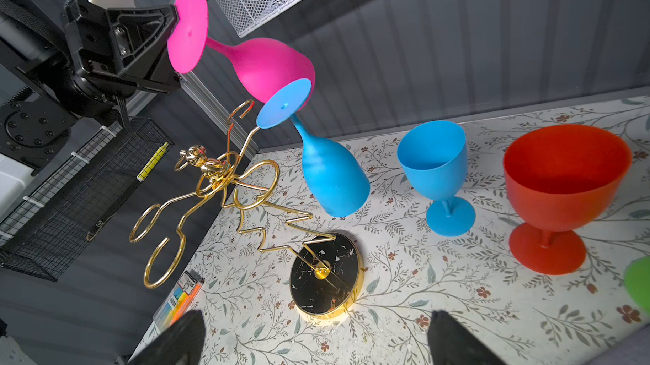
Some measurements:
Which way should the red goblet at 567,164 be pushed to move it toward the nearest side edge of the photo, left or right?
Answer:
right
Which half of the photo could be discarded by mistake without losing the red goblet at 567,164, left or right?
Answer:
left
